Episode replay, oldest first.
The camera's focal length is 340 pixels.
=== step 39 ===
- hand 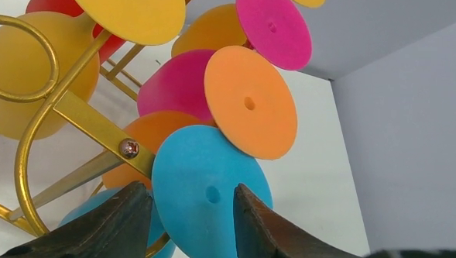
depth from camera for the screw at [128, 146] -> 15.0 cm
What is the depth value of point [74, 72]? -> 14.2 cm
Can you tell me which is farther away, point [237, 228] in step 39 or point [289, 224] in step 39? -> point [237, 228] in step 39
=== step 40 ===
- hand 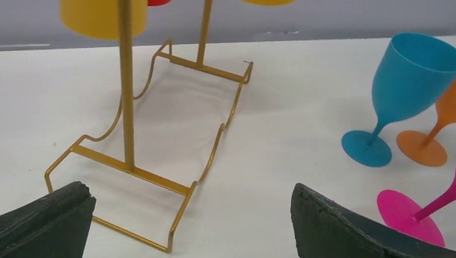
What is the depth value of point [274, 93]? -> 59.1 cm
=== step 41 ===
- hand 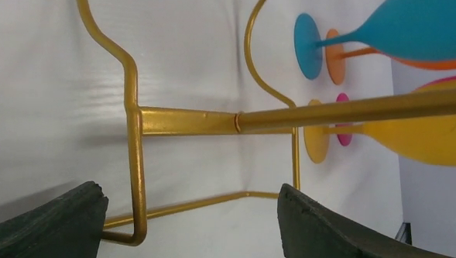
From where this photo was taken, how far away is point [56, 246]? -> 9.5 cm
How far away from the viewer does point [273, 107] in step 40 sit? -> 56.2 cm
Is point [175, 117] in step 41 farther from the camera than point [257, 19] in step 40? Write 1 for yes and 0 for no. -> 0
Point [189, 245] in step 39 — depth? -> 14.4 cm
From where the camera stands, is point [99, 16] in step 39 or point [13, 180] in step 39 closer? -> point [99, 16] in step 39
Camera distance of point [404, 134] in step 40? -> 55.9 cm
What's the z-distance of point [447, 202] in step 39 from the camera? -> 79.0 cm
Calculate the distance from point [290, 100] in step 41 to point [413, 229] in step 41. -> 68.2 cm
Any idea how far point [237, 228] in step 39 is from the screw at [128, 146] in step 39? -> 6.4 cm
